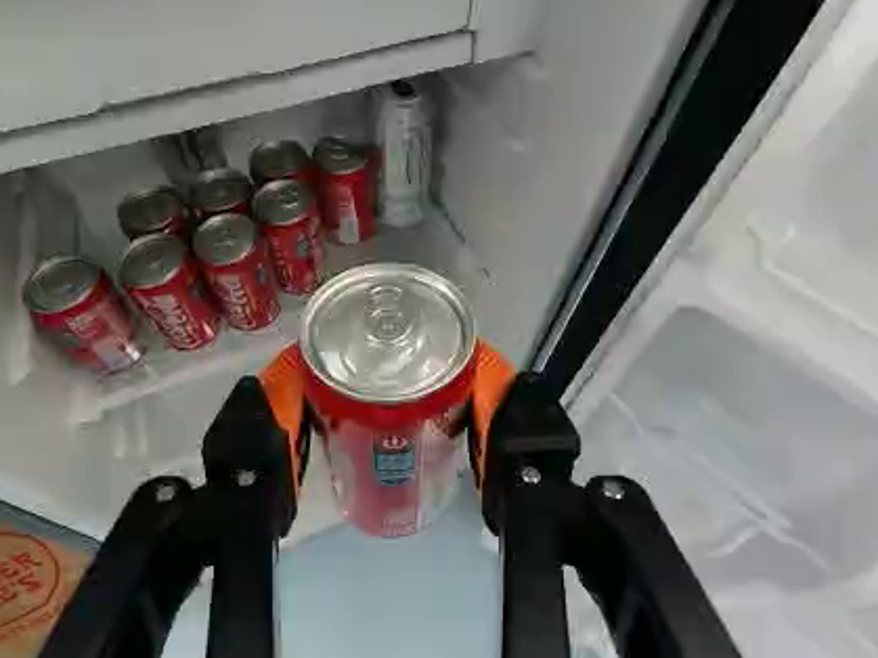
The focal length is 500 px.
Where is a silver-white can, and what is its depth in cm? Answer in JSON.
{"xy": [407, 151], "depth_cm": 46.6}
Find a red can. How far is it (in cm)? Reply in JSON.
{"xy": [390, 451], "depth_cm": 15.0}
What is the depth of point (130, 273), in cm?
38.3
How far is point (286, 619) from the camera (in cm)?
65.8
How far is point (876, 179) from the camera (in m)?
0.178
